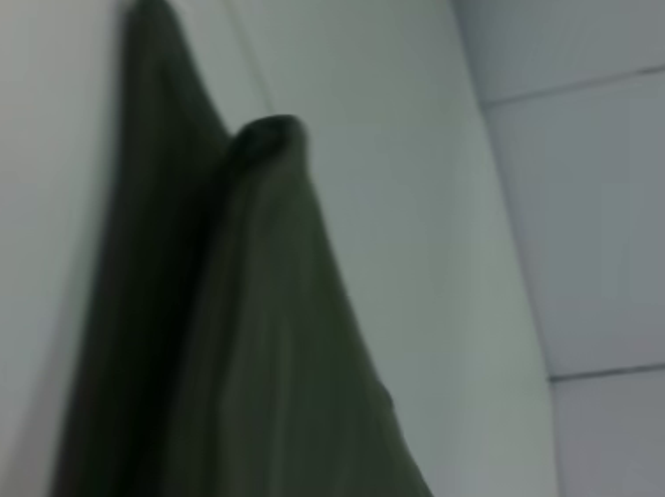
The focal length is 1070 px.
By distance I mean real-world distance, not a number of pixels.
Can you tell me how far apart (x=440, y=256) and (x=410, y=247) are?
0.322 feet

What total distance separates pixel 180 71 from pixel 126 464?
0.390 ft

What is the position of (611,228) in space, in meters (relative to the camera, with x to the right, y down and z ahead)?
(0.290, -0.021, 1.156)

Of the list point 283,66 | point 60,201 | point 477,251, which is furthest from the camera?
point 477,251

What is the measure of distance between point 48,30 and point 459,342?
0.511m

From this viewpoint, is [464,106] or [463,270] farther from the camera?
[464,106]

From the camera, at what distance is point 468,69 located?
3.321ft

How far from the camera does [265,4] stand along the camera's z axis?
42.0 cm

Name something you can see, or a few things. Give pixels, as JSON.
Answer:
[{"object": "shirt", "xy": [265, 446]}]

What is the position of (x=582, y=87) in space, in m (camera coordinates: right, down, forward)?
(0.236, -0.153, 1.049)

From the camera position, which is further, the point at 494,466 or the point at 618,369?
the point at 618,369

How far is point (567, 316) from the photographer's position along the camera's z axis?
48.82 inches

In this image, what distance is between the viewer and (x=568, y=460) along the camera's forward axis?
122.7 cm

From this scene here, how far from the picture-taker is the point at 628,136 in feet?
3.550

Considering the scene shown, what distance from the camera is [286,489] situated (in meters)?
0.319

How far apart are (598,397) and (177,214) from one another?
106.4 centimetres

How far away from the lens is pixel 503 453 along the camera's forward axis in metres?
0.842

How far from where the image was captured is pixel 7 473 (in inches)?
7.73
